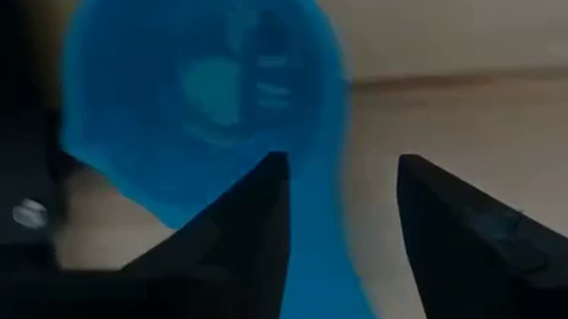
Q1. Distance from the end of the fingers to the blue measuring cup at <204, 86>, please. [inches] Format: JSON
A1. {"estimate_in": 2.4}

